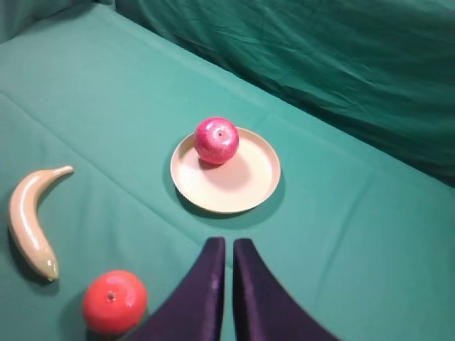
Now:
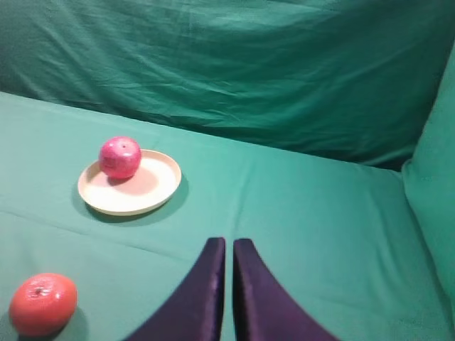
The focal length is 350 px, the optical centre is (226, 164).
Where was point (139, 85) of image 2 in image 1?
[257, 42]
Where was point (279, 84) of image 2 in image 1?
[439, 88]
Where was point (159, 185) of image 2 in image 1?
[252, 183]
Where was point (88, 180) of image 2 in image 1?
[180, 156]
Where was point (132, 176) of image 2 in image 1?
[226, 163]
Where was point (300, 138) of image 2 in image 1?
[439, 157]
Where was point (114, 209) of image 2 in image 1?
[200, 203]
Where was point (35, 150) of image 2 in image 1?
[138, 99]
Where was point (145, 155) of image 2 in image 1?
[244, 136]
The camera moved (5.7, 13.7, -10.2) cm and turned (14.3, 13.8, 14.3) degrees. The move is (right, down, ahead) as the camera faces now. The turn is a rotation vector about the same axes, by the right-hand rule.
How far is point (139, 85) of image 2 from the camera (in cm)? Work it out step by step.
In image 1: (257, 42)
Lens distortion: small
With the camera's turn undone = (257, 42) rotated by (-14.3, -13.8, -14.3) degrees = (154, 139)
Disparity in y = 139 - 85 = 54 px
Pixels from centre = 139 - 164 = -25 px
Depth = (focal length · move down - pixels from centre · move ahead) / disparity = (350 · 13.7 - (-25) · (-10.2)) / 54 = (4795 - 255) / 54 = 4540 / 54 = 84.1 cm
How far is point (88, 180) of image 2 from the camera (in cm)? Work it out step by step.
In image 1: (180, 156)
Lens distortion: small
With the camera's turn undone = (180, 156) rotated by (-14.3, -13.8, -14.3) degrees = (98, 271)
Disparity in y = 271 - 180 = 91 px
Pixels from centre = 271 - 164 = 107 px
Depth = (focal length · move down - pixels from centre · move ahead) / disparity = (350 · 13.7 - 107 · (-10.2)) / 91 = (4795 - (-1091.4)) / 91 = 5886.4 / 91 = 64.7 cm
